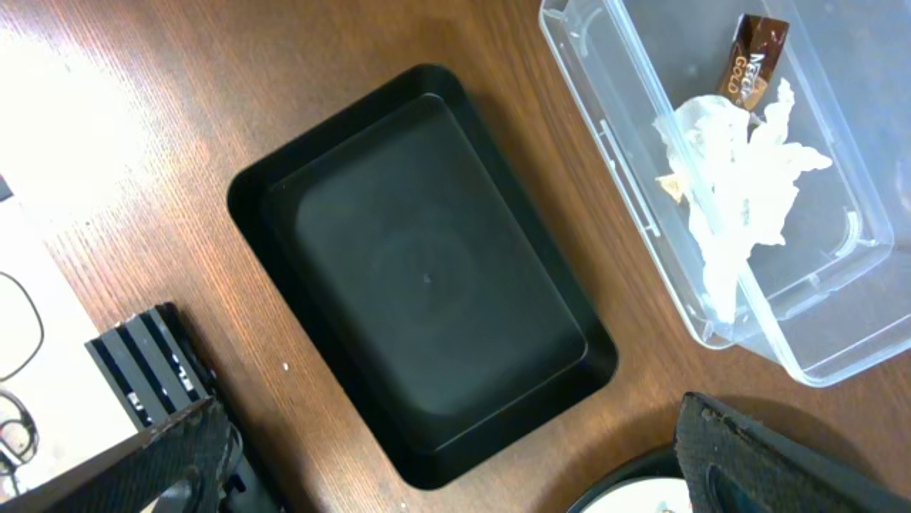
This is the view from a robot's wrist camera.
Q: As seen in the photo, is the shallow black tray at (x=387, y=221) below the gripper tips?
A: No
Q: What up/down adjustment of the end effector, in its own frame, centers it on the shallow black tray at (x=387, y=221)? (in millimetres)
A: 63 millimeters down
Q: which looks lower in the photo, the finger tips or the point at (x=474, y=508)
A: The point at (x=474, y=508)
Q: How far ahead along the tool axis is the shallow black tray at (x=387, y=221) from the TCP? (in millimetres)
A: Approx. 269 millimeters
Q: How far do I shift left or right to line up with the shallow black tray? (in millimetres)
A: 55 millimeters left
